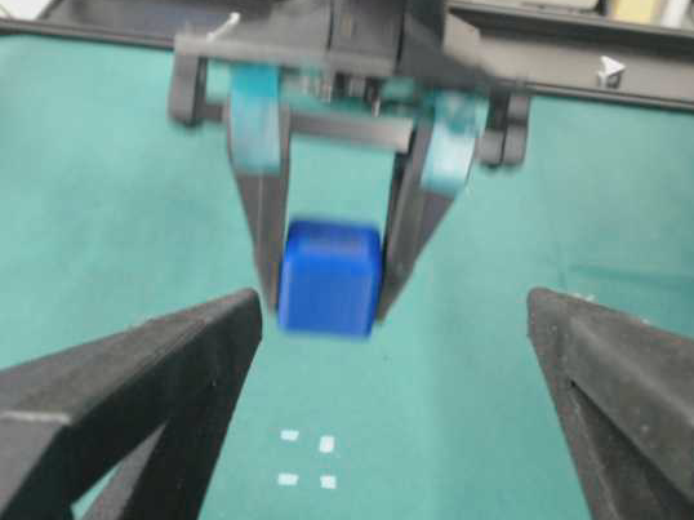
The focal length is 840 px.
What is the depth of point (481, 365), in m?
0.50
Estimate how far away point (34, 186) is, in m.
0.56
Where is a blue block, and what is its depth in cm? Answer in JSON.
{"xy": [330, 267], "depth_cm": 27.6}
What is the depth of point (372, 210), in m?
0.60
